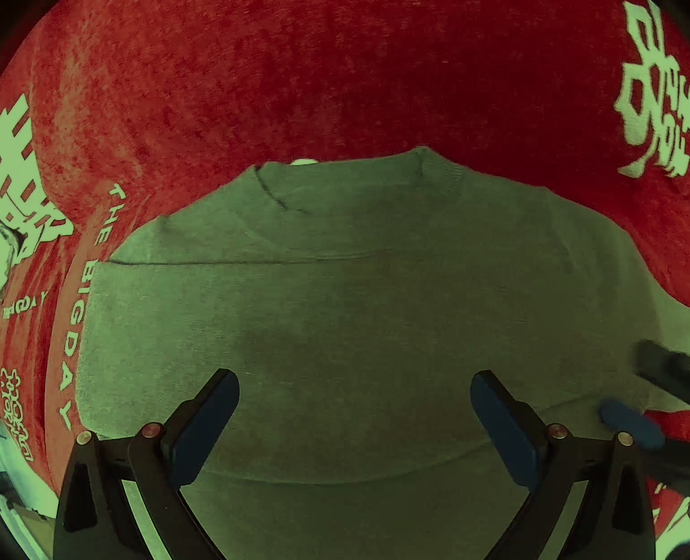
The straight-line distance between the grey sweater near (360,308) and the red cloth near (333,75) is fourteen centimetres.
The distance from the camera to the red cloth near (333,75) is fourteen centimetres.
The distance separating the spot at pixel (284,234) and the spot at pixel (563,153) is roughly twenty-three centimetres.
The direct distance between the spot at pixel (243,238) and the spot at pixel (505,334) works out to eighteen centimetres.
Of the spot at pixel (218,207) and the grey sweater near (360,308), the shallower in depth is the grey sweater near (360,308).
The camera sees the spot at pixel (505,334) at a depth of fourteen centimetres.
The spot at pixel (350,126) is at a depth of eighteen centimetres.
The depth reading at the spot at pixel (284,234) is eighteen centimetres.
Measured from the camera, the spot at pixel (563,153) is sixteen centimetres away.
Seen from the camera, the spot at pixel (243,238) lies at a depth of nineteen centimetres.
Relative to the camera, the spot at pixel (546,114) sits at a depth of thirteen centimetres.
